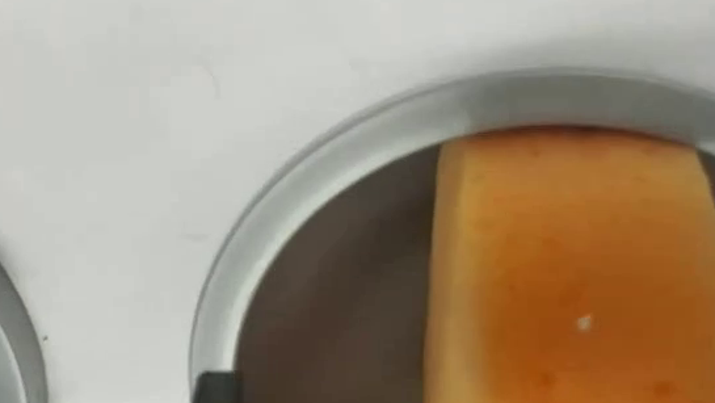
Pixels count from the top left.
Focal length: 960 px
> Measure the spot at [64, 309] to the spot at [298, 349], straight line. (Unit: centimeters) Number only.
5.6
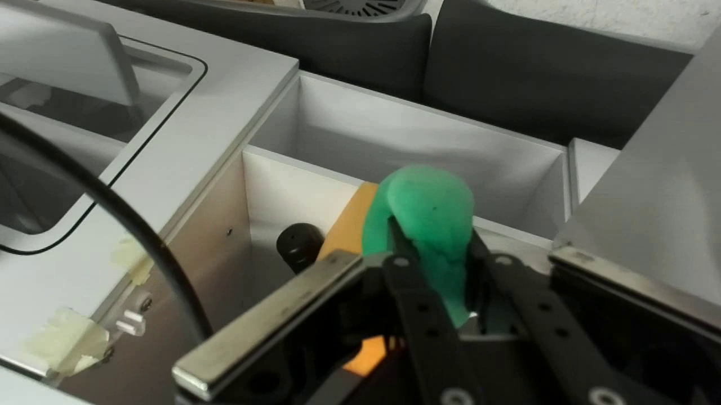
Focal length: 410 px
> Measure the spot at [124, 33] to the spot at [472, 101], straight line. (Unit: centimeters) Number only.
31.7
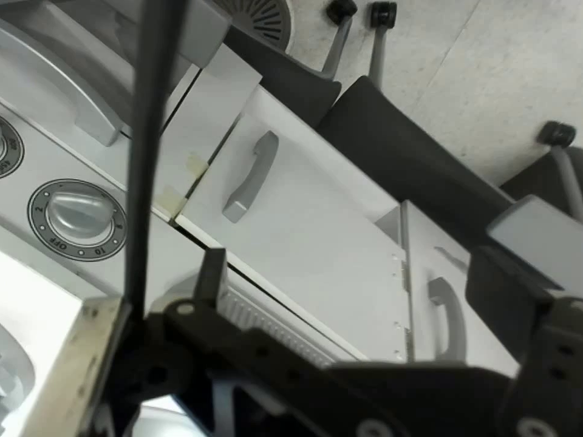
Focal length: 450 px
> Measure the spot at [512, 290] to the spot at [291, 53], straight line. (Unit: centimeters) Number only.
98.0
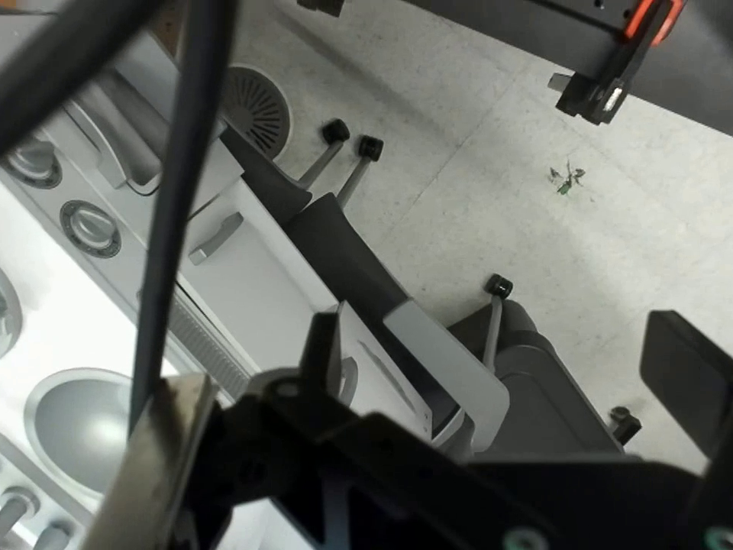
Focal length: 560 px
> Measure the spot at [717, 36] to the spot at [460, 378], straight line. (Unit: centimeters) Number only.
45.4
